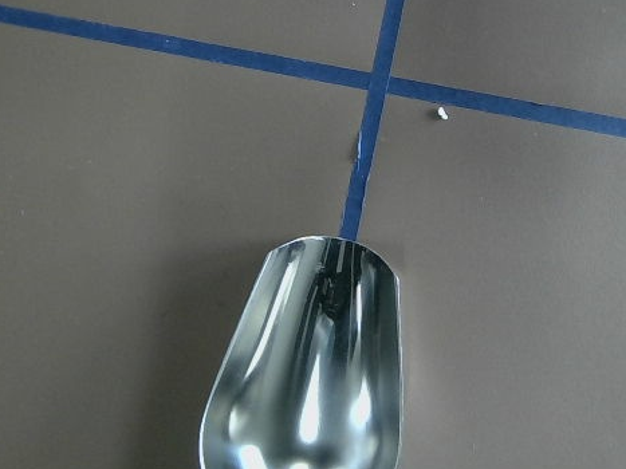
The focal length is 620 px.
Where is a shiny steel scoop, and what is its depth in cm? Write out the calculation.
Position in the image: (299, 428)
Endpoints: (220, 372), (400, 372)
Size in pixels = 400 - 220 = 180 px
Actual size ≈ 9.1 cm
Depth = focal length × actual size / size in pixels = 620 × 9.1 / 180 = 31.3 cm
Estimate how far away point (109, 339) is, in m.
0.35
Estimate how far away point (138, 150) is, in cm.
35.1
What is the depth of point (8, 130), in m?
0.35
